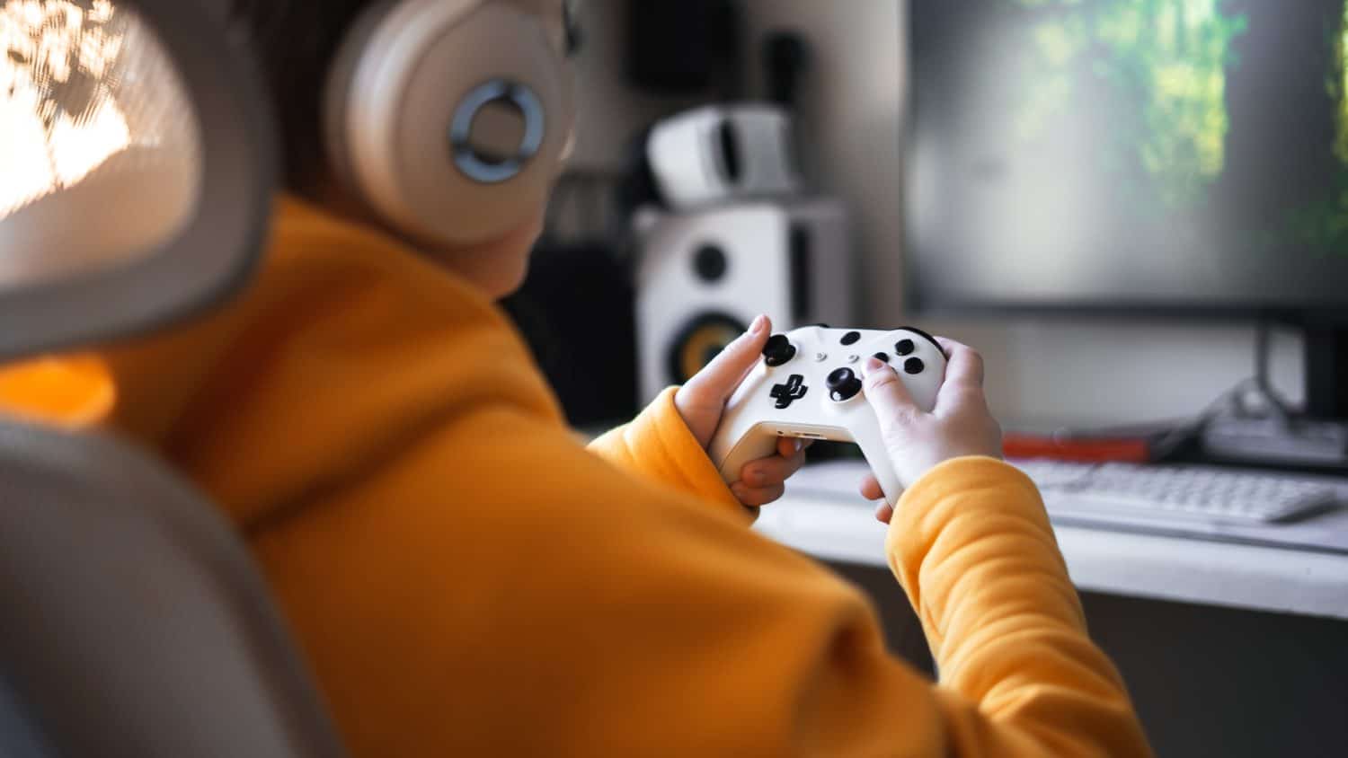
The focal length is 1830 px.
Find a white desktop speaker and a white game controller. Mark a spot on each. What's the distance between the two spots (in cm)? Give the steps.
White desktop speaker: at (733, 280), depth ~ 180.6 cm
White game controller: at (822, 396), depth ~ 100.9 cm
Gap across the image ~ 10.9 cm
Depth gap = 180.6 - 100.9 = 79.7 cm
Total distance = sqrt(gap across the image**2 + depth gap**2) = sqrt(10.9**2 + 79.7**2) = 80.4 cm
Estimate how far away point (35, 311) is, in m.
0.616
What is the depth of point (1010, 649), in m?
0.812
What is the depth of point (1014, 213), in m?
1.660
